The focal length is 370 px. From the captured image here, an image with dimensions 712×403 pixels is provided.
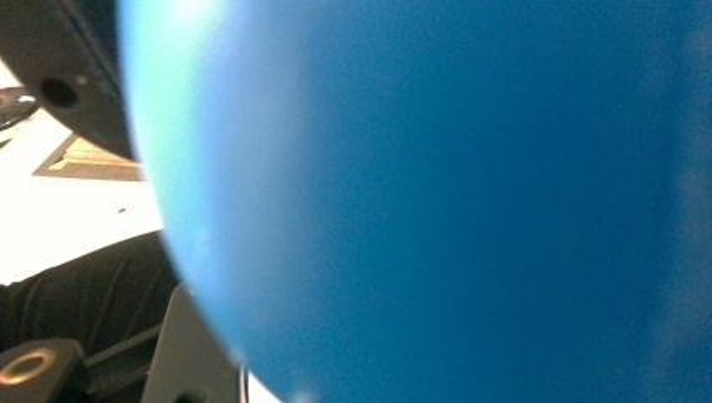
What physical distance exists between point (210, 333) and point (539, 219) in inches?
2.46

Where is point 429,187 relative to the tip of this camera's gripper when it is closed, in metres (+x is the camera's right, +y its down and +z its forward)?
(0.000, -0.008, -0.067)

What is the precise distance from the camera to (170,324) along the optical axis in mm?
73

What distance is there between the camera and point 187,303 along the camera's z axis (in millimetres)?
78

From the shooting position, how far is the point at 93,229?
3.841ft

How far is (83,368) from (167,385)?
19 millimetres

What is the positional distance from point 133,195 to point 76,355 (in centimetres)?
140.6

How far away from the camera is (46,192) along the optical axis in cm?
127.3

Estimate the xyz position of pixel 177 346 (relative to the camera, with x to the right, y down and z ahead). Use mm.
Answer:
(-33, 27, 68)

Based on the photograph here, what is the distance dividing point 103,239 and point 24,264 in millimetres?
217

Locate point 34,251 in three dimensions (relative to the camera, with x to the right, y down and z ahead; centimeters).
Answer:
(-99.2, 15.5, 111.9)

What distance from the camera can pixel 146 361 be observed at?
73 mm

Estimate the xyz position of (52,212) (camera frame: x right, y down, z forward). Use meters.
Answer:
(-1.016, 0.039, 1.215)

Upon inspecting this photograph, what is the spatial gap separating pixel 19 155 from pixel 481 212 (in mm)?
1876

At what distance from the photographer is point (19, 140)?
144.5 centimetres

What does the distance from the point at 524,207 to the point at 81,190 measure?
62.46 inches

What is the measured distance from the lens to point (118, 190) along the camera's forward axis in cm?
128.4

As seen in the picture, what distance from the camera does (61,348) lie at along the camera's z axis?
0.219 ft

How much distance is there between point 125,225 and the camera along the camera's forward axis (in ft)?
3.88

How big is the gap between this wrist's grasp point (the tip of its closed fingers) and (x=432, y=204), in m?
0.07
